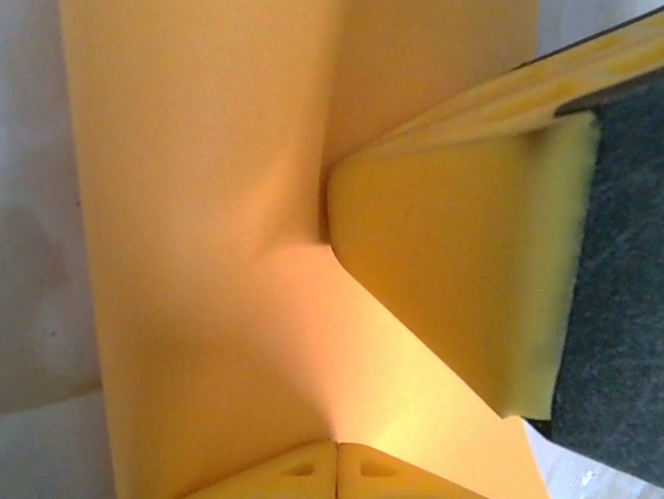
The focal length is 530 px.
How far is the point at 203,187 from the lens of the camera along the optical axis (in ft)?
0.21

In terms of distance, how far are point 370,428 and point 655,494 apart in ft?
0.83

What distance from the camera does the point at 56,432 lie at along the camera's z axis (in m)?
0.06

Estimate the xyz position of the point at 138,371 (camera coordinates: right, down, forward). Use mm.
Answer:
(-24, 15, 64)

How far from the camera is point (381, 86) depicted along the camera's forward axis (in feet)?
0.26

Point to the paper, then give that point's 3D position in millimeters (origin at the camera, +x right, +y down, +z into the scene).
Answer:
(207, 194), at (-15, -7, 64)

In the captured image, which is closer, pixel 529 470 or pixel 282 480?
pixel 282 480

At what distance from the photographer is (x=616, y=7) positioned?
0.13 metres

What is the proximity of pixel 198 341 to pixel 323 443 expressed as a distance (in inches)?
1.33

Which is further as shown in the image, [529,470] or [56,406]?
[529,470]

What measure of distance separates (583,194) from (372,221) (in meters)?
0.03

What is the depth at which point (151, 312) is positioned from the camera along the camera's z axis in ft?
0.21

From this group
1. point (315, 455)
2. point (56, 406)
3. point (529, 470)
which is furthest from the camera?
point (529, 470)

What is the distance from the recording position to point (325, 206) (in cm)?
7.7

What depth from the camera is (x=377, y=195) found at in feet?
0.22

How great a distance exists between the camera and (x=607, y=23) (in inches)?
4.94

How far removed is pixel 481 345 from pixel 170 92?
0.146 ft

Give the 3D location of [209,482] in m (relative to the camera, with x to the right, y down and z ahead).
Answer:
(-0.018, 0.034, 0.074)
